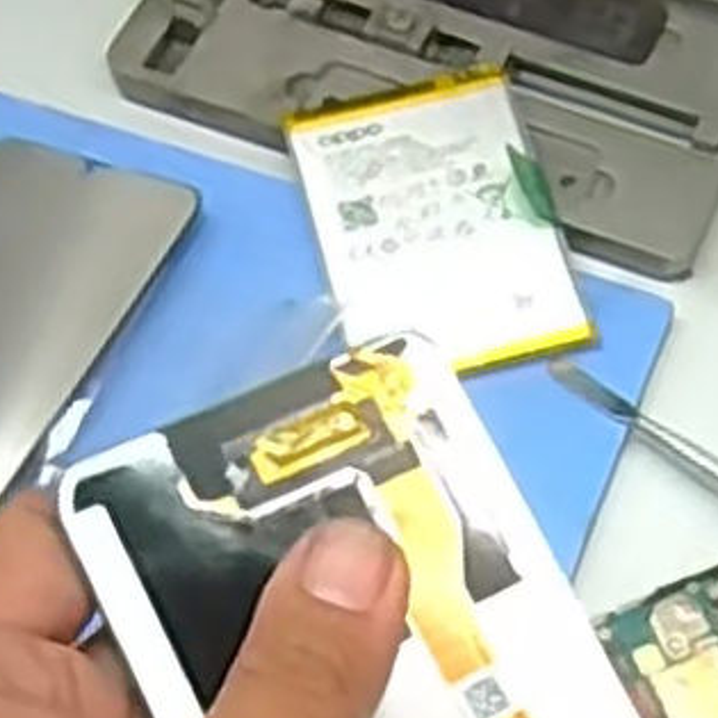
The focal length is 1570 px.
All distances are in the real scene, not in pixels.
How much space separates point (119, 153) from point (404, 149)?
0.08m

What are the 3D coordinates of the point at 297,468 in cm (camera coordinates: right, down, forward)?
(-1.0, 1.8, 26.8)

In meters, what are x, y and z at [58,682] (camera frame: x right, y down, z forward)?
(-0.044, 0.048, 0.238)

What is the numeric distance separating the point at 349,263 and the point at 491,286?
38 mm

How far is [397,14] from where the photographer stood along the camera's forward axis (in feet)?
1.52

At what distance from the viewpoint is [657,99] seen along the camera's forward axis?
0.45 m

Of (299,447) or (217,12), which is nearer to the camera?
(299,447)

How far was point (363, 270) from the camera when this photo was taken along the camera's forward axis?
421 millimetres

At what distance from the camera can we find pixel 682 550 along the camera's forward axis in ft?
1.25

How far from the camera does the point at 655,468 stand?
1.302 ft

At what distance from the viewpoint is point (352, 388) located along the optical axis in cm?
27.2

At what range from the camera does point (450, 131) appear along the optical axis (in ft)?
1.44

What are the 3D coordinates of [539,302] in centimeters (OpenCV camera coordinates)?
(4.7, -1.5, 41.2)

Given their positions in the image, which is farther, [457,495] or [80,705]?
[457,495]

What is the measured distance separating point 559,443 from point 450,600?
0.14 metres

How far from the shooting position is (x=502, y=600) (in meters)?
0.26

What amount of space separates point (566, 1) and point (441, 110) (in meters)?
0.06

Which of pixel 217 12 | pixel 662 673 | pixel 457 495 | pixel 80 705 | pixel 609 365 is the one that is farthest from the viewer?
pixel 217 12

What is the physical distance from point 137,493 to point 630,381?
7.04 inches

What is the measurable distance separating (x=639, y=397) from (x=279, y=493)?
163 mm

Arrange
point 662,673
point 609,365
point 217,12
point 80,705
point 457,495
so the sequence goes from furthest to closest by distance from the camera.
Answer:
point 217,12 > point 609,365 > point 662,673 > point 457,495 > point 80,705

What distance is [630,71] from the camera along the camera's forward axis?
45.3 cm

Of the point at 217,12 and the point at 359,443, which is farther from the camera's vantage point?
the point at 217,12
